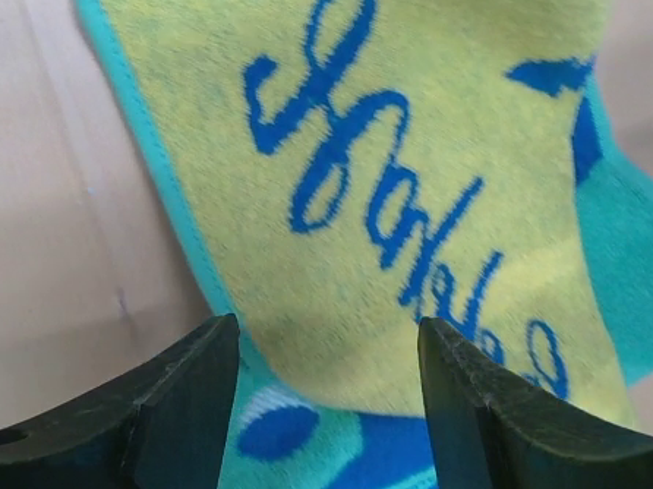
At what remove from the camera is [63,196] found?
0.15 metres

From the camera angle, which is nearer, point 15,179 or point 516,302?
point 15,179

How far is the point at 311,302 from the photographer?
0.18 m

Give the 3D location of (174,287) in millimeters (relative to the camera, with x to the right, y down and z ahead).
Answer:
(-45, 13, 172)

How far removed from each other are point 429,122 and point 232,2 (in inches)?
2.81

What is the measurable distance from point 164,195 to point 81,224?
2.3 centimetres

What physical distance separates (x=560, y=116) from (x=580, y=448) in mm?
173

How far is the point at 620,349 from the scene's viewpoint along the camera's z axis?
237mm

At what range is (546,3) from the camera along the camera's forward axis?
0.16 metres

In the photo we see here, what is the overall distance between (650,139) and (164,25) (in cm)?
22.0

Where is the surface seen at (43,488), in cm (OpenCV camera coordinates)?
(-2.9, 2.5, 5.8)

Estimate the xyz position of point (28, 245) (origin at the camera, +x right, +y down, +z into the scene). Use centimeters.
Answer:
(-7.7, 0.0, 15.1)

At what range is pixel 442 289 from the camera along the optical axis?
0.20 metres

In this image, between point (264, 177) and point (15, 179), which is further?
point (264, 177)

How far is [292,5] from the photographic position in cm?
17.0

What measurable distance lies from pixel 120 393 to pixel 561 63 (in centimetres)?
16.9

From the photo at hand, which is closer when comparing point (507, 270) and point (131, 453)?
point (131, 453)

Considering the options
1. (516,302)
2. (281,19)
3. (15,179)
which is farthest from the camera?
(516,302)

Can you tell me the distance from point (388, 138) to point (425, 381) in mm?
79

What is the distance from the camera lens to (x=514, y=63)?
0.19 metres

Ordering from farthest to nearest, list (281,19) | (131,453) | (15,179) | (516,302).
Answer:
1. (516,302)
2. (281,19)
3. (15,179)
4. (131,453)

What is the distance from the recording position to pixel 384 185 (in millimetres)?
184

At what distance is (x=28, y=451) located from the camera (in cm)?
6.7
